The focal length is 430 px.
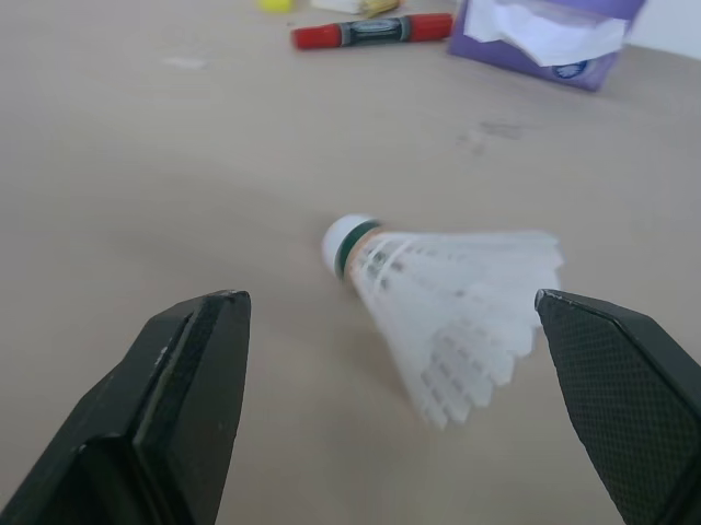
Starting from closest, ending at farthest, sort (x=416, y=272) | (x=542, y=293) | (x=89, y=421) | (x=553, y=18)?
(x=89, y=421) < (x=542, y=293) < (x=416, y=272) < (x=553, y=18)

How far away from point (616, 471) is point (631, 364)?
0.019 m

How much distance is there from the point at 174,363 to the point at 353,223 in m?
0.114

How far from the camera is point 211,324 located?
2.88 inches

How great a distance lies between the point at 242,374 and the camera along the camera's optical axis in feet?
0.298

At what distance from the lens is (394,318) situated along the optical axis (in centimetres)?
13.7

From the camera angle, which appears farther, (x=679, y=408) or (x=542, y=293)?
(x=542, y=293)

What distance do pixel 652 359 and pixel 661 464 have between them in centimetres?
1.5

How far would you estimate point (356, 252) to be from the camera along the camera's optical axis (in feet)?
0.517

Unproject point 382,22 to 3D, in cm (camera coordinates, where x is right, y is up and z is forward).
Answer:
(2.7, 20.8, 36.4)

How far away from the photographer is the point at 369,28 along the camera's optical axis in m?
0.361

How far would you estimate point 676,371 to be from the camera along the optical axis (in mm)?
62

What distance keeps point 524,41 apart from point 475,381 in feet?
0.950

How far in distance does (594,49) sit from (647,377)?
34.3 cm

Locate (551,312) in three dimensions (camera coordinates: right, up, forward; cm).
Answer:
(4.5, -1.0, 9.6)

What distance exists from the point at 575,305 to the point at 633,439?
27 mm

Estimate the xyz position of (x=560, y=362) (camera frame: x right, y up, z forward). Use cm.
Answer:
(4.5, -2.1, 9.2)

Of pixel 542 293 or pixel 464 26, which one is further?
pixel 464 26

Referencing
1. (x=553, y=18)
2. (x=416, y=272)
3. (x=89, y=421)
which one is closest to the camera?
(x=89, y=421)

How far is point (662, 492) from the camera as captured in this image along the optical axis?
61 millimetres

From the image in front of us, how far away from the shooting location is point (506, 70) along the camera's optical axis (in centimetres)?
38.3

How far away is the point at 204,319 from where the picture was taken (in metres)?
0.074
